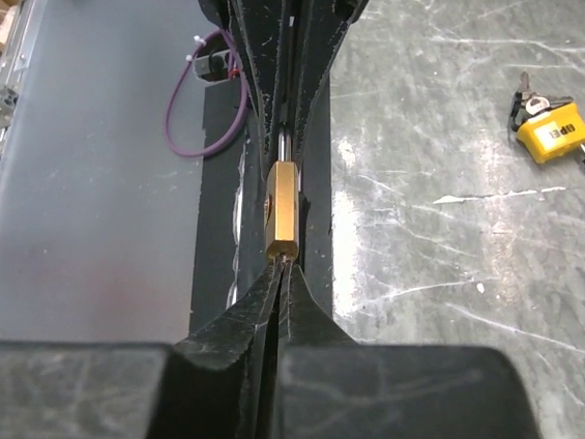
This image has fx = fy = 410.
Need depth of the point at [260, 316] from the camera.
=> roughly 9.3 cm
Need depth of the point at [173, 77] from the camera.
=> roughly 57.4 cm
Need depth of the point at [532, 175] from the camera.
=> roughly 36.7 cm
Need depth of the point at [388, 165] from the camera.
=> roughly 42.0 cm
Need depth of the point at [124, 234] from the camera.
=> roughly 50.8 cm
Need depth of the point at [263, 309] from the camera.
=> roughly 9.8 cm
